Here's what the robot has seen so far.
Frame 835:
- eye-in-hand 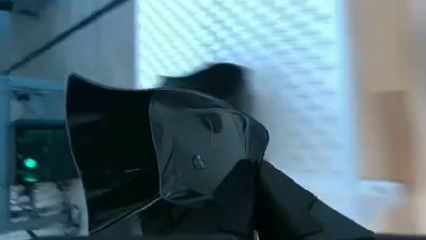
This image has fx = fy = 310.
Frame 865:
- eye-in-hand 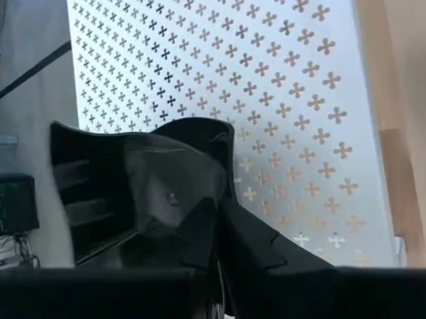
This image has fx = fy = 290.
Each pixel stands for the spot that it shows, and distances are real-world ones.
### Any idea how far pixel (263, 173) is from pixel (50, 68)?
95 in

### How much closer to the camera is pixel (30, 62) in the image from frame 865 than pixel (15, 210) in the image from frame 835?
14 in

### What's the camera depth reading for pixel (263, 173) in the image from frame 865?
6 in

